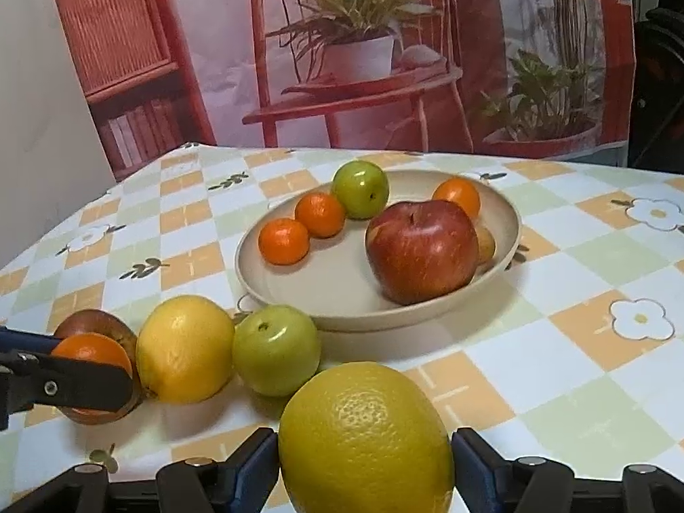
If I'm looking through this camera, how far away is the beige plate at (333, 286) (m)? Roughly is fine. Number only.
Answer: 0.34
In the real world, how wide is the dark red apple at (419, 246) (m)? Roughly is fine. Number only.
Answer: 0.06
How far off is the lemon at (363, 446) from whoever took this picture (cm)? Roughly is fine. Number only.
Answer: 12
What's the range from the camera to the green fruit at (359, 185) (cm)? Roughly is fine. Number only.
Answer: 38
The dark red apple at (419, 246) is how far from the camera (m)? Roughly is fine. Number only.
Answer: 0.26
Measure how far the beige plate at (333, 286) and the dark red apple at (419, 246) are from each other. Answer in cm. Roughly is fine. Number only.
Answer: 9
